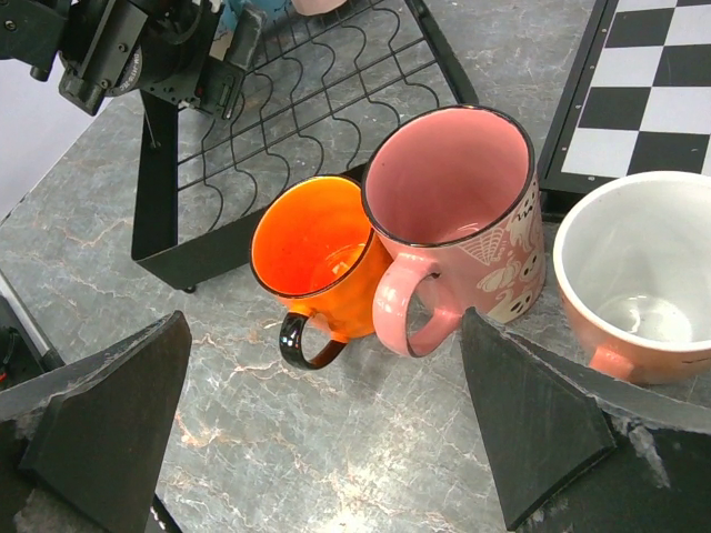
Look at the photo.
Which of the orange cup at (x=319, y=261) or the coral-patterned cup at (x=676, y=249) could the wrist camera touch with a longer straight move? the orange cup
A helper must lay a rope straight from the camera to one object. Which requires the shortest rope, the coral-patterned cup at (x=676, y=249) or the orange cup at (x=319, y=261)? the coral-patterned cup
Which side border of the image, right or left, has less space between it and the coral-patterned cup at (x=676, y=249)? right
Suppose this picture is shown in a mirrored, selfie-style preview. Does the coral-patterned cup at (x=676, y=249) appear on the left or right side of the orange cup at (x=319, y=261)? left
